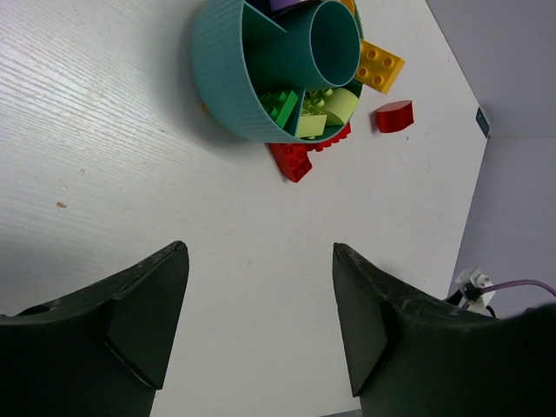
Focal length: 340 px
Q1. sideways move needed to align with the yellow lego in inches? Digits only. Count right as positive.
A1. 3.9

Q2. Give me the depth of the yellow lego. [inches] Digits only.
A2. 11.7

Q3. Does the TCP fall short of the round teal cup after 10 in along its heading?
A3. no

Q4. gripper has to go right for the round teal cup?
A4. no

